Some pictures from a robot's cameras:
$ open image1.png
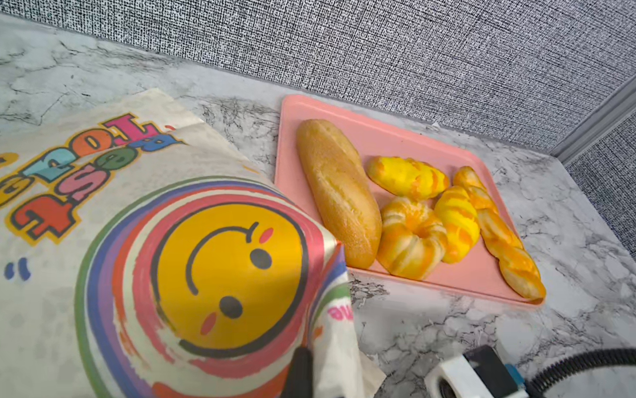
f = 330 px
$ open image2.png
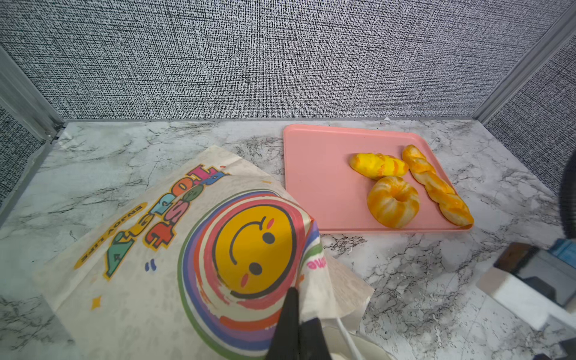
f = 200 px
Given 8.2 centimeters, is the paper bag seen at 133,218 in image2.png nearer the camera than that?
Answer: No.
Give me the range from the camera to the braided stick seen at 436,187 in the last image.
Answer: 42.0 centimeters.
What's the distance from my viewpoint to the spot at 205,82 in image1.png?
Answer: 46.0 centimeters.
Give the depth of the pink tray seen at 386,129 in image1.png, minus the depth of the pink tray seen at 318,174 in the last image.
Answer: 13.9 centimeters.
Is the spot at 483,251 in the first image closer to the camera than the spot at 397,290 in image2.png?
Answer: No.
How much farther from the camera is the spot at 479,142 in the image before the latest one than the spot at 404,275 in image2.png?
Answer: 32.9 centimeters.
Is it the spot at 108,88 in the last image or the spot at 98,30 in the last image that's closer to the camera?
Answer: The spot at 98,30 in the last image.
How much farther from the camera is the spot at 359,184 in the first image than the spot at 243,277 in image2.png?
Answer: 27.1 centimeters.
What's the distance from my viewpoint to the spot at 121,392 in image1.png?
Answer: 10.5 centimeters.
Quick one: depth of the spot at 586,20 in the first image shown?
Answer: 56.4 centimeters.
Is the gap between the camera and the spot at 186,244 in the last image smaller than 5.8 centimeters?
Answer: No.
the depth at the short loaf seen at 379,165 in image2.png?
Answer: 41.9 centimeters.
